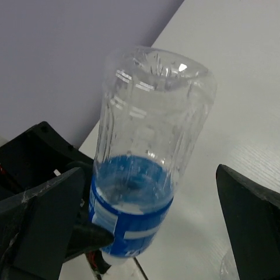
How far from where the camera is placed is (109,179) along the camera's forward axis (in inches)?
6.48

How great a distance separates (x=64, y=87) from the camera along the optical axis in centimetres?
62.8

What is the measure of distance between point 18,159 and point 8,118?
17.50 inches

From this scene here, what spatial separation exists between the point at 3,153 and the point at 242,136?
13.49 inches

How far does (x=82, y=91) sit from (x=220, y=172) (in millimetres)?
580

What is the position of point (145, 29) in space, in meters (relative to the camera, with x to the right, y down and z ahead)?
(0.016, -0.309, 0.648)

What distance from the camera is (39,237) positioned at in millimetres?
97

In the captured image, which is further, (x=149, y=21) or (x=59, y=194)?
(x=149, y=21)

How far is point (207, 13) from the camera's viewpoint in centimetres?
55.0

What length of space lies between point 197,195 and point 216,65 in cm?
27.4

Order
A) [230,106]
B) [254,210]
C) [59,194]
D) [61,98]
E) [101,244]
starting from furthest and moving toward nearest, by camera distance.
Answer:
[61,98] > [230,106] > [101,244] > [59,194] > [254,210]

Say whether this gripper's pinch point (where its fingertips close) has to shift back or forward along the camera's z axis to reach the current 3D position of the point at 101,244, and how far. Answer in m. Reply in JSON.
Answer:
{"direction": "forward", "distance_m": 0.030}

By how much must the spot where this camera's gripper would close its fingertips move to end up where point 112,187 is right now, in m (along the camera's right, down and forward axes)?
(-0.026, 0.013, 0.014)

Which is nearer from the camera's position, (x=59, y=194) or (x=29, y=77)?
(x=59, y=194)

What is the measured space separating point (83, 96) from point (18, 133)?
19.7cm

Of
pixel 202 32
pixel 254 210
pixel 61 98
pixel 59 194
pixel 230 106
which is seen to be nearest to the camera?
pixel 254 210

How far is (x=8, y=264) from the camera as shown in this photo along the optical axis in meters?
0.078

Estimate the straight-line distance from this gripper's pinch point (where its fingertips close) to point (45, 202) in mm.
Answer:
67

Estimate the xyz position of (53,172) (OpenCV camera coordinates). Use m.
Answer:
(-0.090, 0.034, 0.249)

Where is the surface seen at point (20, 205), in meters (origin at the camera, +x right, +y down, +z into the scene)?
(-0.045, 0.024, 0.089)

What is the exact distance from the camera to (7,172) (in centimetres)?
21.1

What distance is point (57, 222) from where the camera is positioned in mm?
113

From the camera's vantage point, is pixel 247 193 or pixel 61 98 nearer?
pixel 247 193

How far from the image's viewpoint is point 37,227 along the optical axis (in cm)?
9.5

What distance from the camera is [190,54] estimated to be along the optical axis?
0.539m

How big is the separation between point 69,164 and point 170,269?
275mm

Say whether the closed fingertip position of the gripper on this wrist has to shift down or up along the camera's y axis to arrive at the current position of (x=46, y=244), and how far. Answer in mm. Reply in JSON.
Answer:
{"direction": "down", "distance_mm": 25}
